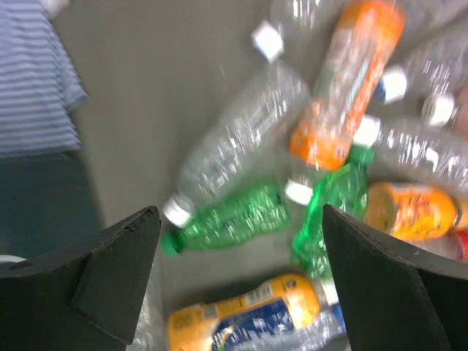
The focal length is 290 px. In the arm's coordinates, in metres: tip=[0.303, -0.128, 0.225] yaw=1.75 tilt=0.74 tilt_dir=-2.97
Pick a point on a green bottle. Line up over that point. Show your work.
Green bottle: pixel (254, 212)
Spot straight below the gripper: (240, 173)
Error right in the picture ≈ 0.015 m
Error up in the picture ≈ -0.042 m
Picture right, in the arm's axes = (cos(yaw), sin(yaw)) = (cos(1.75), sin(1.75)) = (-0.178, 0.984)
Picture up, in the arm's axes = (-sin(yaw), cos(yaw)) = (-0.984, -0.178)
Move = error right · picture right + error up · picture up = 0.015 · (-0.178, 0.984) + (-0.042) · (-0.984, -0.178) = (0.039, 0.022) m
Goal = tip + move = (0.303, -0.128) + (0.039, 0.022) = (0.342, -0.106) m
Length of the move = √(0.039² + 0.022²) = 0.045 m
Already lined up (within 0.02 m)? 0.045 ≥ 0.02, so no
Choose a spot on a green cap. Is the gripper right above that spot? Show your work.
Green cap: pixel (360, 155)
Spot straight below the gripper: (240, 173)
Error right in the picture ≈ 0.131 m
Error up in the picture ≈ 0.020 m
Picture right, in the arm's axes = (cos(yaw), sin(yaw)) = (cos(1.75), sin(1.75)) = (-0.178, 0.984)
Picture up, in the arm's axes = (-sin(yaw), cos(yaw)) = (-0.984, -0.178)
Move = error right · picture right + error up · picture up = 0.131 · (-0.178, 0.984) + 0.020 · (-0.984, -0.178) = (-0.043, 0.125) m
Goal = tip + move = (0.303, -0.128) + (-0.043, 0.125) = (0.260, -0.003) m
Length of the move = √((-0.043)² + 0.125²) = 0.132 m
Lined up (within 0.02 m)? 0.132 ≥ 0.02, so no
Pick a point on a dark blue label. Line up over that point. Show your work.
Dark blue label: pixel (270, 319)
Spot straight below the gripper: (240, 173)
Error right in the picture ≈ 0.034 m
Error up in the picture ≈ -0.170 m
Picture right, in the arm's axes = (cos(yaw), sin(yaw)) = (cos(1.75), sin(1.75)) = (-0.178, 0.984)
Picture up, in the arm's axes = (-sin(yaw), cos(yaw)) = (-0.984, -0.178)
Move = error right · picture right + error up · picture up = 0.034 · (-0.178, 0.984) + (-0.170) · (-0.984, -0.178) = (0.161, 0.064) m
Goal = tip + move = (0.303, -0.128) + (0.161, 0.064) = (0.464, -0.064) m
Length of the move = √(0.161² + 0.064²) = 0.173 m
Already lined up (within 0.02 m)? 0.173 ≥ 0.02, so no
